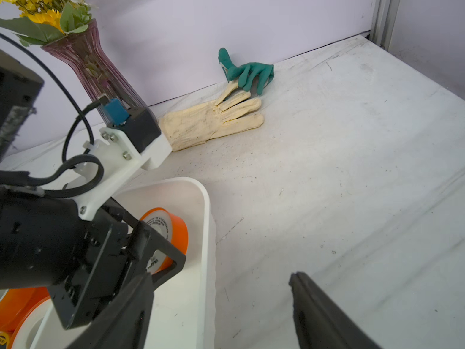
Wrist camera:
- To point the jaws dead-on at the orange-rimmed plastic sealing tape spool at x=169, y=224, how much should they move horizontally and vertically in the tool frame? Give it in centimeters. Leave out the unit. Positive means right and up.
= [-5.6, -6.1]
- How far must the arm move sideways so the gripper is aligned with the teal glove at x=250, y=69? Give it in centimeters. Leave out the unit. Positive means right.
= 6.3
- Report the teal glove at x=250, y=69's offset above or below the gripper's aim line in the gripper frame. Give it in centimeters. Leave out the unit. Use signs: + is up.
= 7.7
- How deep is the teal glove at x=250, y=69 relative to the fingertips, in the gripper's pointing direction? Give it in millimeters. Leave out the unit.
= 399
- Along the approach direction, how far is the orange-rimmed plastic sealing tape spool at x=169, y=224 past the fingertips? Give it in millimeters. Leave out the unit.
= 110
